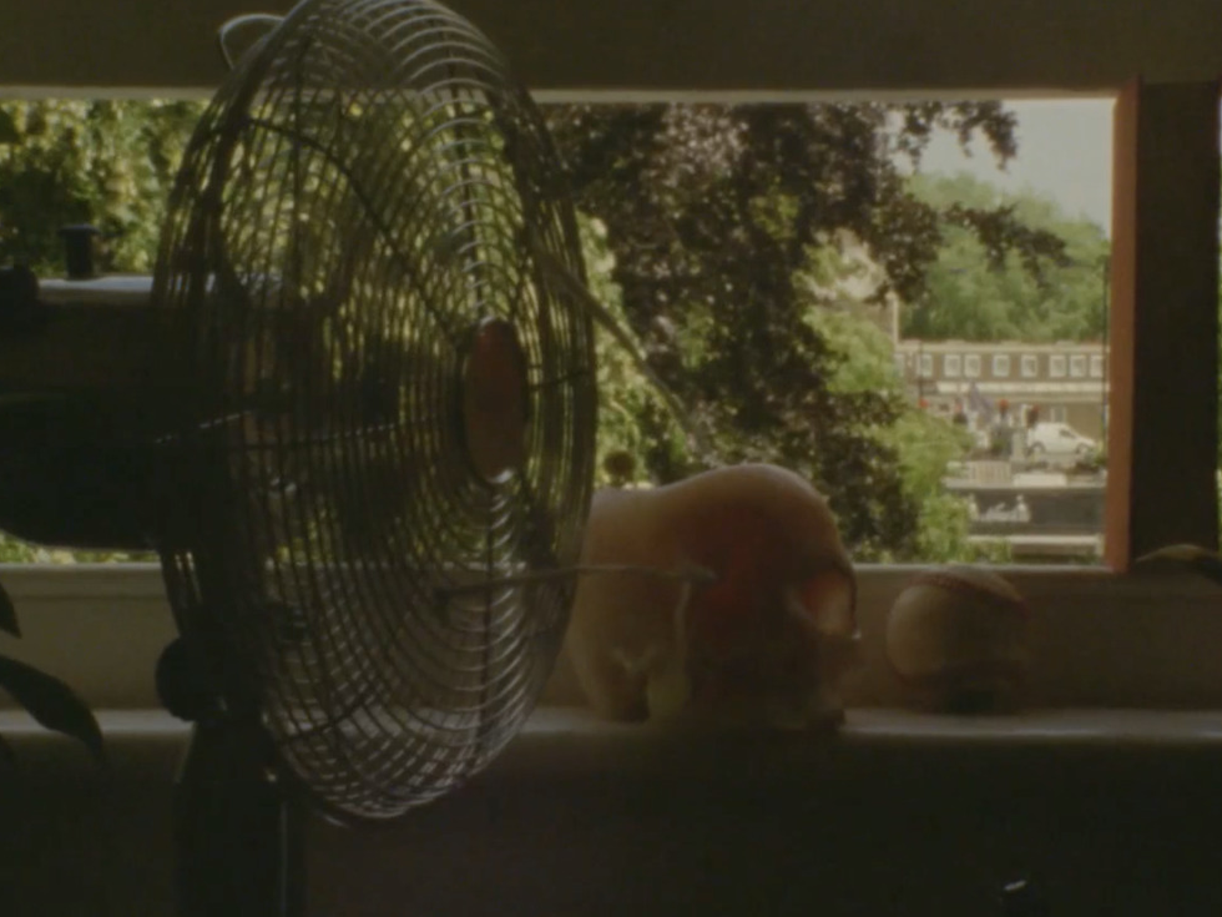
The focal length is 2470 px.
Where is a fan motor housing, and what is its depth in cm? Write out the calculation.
Pixel: (62, 412)
Edge pixels: (24, 535), (102, 278)
Size in the image = sqrt((102 - 24)^2 + (535 - 278)^2) = 269 px
Real size ≈ 12.7 cm
Distance = focal length * real size / size in the image = 2470 * 12.7 / 269 = 116.6 cm
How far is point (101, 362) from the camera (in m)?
1.173
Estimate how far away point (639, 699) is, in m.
1.544
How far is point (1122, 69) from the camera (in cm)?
162.9
